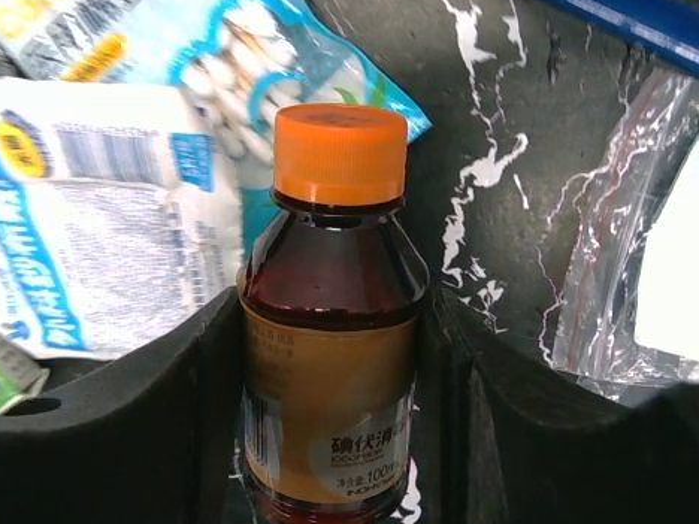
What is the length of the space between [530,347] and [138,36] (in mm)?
152

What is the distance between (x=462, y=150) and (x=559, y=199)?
0.033 meters

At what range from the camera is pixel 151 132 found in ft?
0.473

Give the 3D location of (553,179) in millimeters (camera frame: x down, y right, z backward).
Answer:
(-25, 61, -174)

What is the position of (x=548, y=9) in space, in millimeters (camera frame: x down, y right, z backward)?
(-70, 56, -158)

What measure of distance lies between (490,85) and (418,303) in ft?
0.248

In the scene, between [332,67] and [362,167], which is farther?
[332,67]

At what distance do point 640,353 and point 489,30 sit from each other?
0.112 m

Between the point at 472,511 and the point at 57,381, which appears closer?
the point at 472,511

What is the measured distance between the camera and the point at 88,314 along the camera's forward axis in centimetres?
18.6

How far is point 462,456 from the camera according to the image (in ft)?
0.305

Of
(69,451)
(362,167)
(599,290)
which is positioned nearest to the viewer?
(69,451)

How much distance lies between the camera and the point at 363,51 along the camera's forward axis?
16.8cm

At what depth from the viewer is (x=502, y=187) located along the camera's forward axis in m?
0.176

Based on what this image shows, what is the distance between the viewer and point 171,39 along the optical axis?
16.0cm

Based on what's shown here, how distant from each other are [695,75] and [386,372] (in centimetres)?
12.0

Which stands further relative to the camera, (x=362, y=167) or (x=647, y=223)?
(x=647, y=223)

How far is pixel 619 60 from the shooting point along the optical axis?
0.525ft

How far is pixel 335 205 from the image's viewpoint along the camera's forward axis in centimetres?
12.0

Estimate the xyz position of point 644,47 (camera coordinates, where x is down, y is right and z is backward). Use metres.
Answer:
(-0.059, 0.081, -0.156)

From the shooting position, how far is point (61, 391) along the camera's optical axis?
83mm

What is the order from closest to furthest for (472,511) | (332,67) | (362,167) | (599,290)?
(472,511) → (362,167) → (332,67) → (599,290)

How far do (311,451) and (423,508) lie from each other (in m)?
0.107
